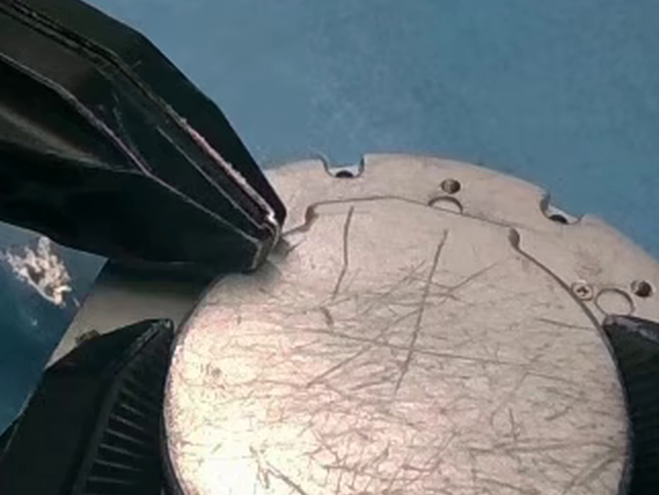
ok so the spot at [281, 62] and the spot at [555, 342], which one is further away from the camera in this shot The spot at [281, 62].
ok so the lid located at [402, 428] and the spot at [539, 205], which one is further away from the camera in this shot The spot at [539, 205].
How far from the camera would you say the spot at [217, 129] is, in inches? 4.1 inches.
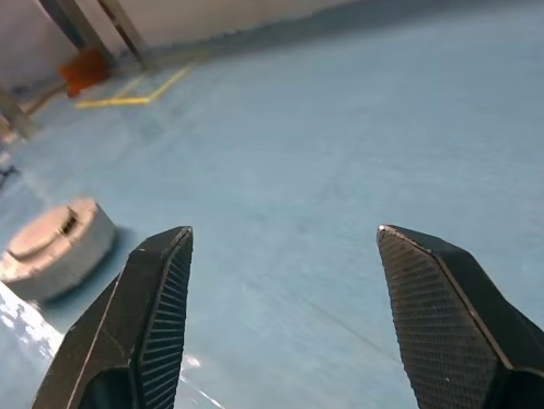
ok so the spot at [345, 338] and the closed motor housing located at [56, 248], which one is further away from the camera in this shot The closed motor housing located at [56, 248].
ok so the spot at [326, 298] and the spot at [523, 319], which one is further away from the camera in this shot The spot at [326, 298].
How far from the camera would you say the spot at [428, 245] is, in inches? 3.4 inches.
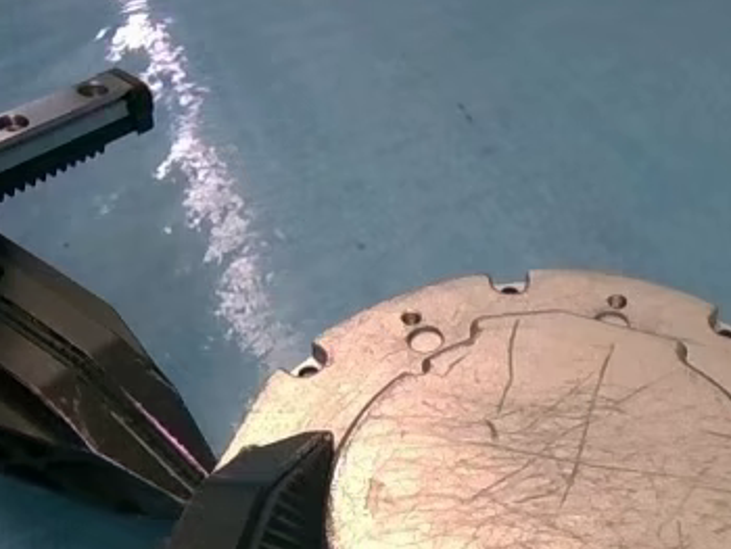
ok so the lid located at [554, 522] and the spot at [717, 370], which one is further away from the camera in this shot The spot at [717, 370].
ok so the spot at [264, 426] and the spot at [174, 174], which one is further away from the camera in this shot The spot at [174, 174].
How far from the camera would you say the spot at [49, 42] is, in inches? 13.7 inches.
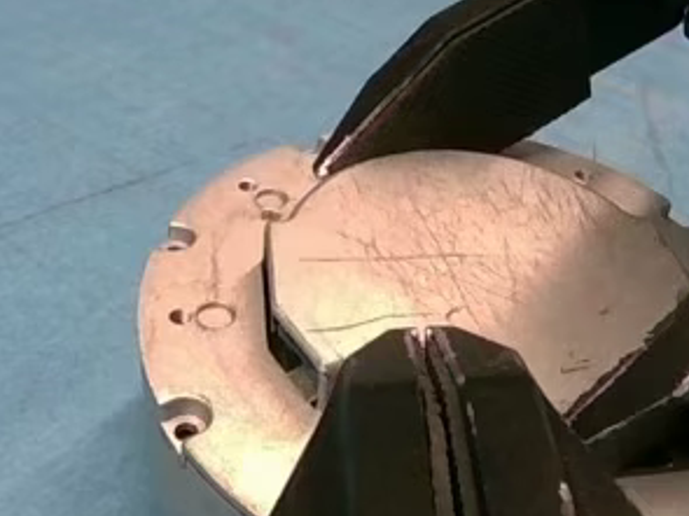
ok so the round silver motor housing located at [199, 454] and the spot at [512, 192], which one is further away from the camera in this shot The spot at [512, 192].
ok so the spot at [384, 120] and the spot at [505, 454], which one is further away from the camera in this shot The spot at [384, 120].
How far from the camera would you say the spot at [645, 370] is, in inches? 4.1 inches.
